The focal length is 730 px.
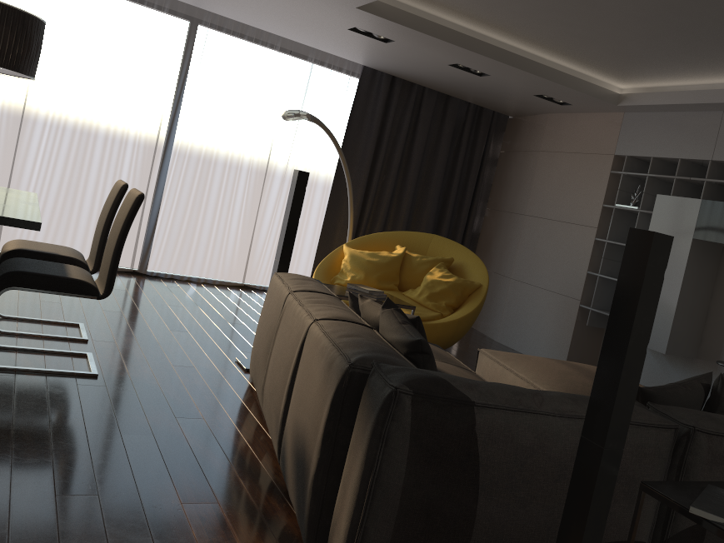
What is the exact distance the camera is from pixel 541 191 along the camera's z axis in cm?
746

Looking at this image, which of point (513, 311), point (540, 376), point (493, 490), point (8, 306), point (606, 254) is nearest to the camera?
point (493, 490)

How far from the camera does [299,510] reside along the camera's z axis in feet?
8.46

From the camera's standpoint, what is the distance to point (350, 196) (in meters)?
6.98

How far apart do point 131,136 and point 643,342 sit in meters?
6.06

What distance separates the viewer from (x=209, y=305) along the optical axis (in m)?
6.53

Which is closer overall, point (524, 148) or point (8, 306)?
point (8, 306)

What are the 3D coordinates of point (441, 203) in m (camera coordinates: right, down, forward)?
(0.92, -0.79, 8.46)

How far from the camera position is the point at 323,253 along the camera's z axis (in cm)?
776

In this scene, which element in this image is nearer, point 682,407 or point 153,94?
point 682,407

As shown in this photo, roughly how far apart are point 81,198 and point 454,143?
12.9 feet

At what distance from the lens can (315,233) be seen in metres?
8.04

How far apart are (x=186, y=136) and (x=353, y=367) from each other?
539cm

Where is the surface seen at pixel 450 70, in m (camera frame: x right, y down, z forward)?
(0.80, -1.83, 6.58)

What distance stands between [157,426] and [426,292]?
3029 mm

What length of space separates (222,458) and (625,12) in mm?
3482

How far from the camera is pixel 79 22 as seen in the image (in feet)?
21.8

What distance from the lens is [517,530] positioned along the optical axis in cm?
220

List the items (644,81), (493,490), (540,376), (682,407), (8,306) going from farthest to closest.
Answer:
(644,81) > (8,306) > (540,376) > (682,407) > (493,490)

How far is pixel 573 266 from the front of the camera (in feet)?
22.4

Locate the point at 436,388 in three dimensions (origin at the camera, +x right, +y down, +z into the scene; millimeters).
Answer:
(223, 347, 2178)

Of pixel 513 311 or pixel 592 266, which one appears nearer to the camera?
pixel 592 266

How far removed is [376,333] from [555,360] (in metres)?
2.07
